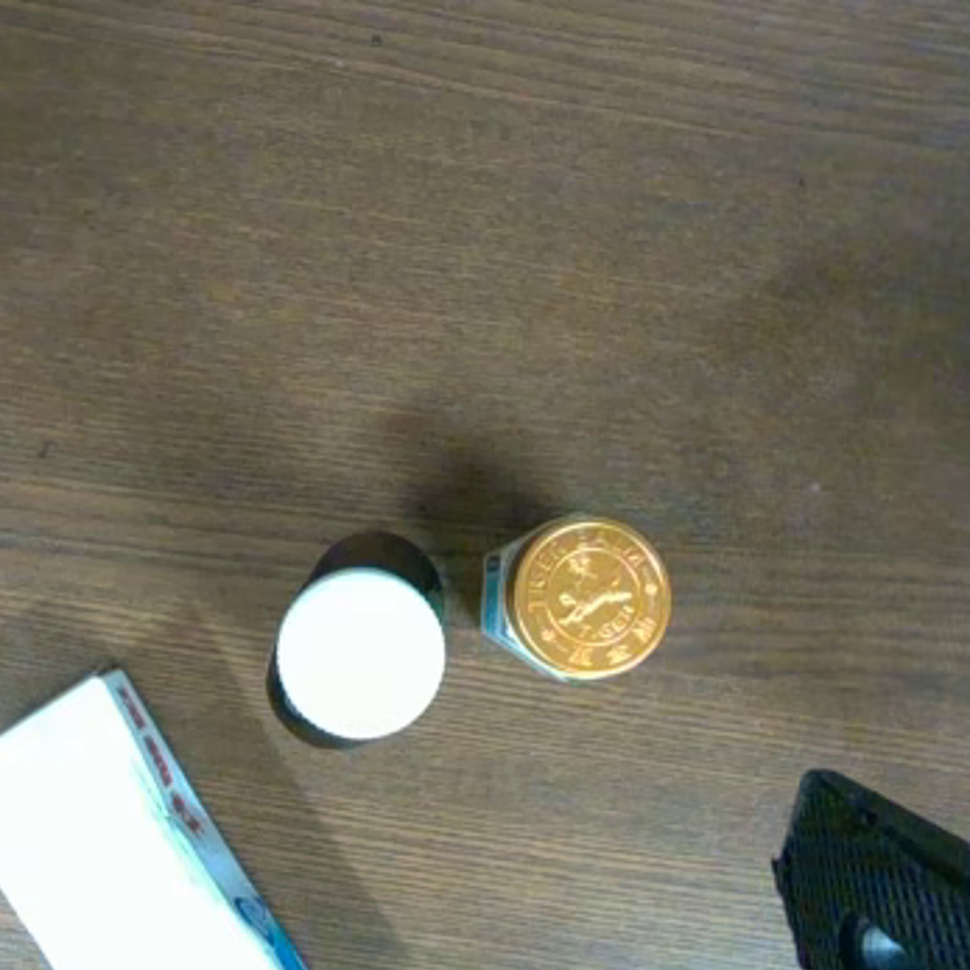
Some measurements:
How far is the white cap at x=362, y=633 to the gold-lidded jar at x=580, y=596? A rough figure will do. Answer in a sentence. From the white cap at x=362, y=633 to the gold-lidded jar at x=580, y=596 it is 3 inches.
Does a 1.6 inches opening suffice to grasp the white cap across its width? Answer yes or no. Yes.
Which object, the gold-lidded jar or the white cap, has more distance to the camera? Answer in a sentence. Out of the gold-lidded jar and the white cap, the one further from the camera is the gold-lidded jar.
